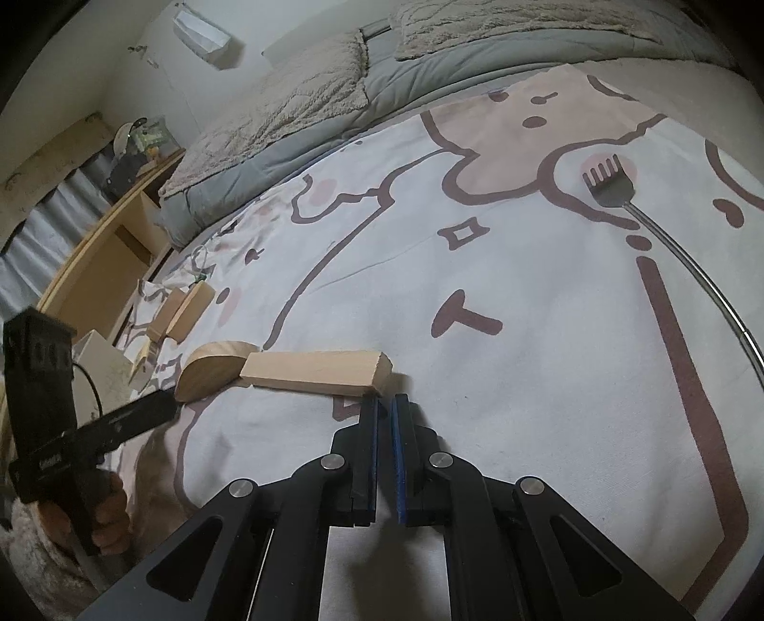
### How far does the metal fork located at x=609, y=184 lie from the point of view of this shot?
Looks like 113 millimeters.

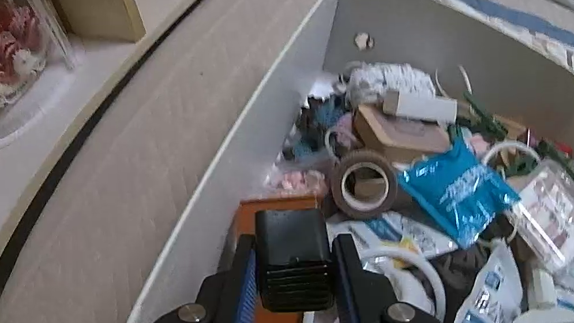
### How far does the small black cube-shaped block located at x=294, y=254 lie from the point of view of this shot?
Looks like 105 millimeters.

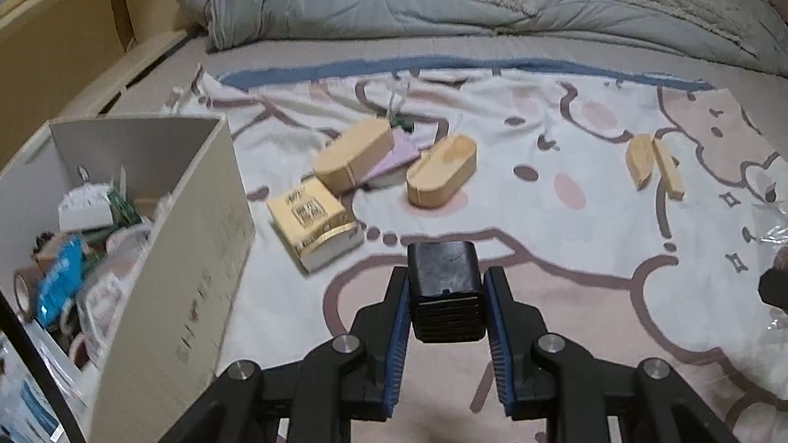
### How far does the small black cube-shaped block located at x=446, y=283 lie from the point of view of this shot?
Looks like 105 millimeters.

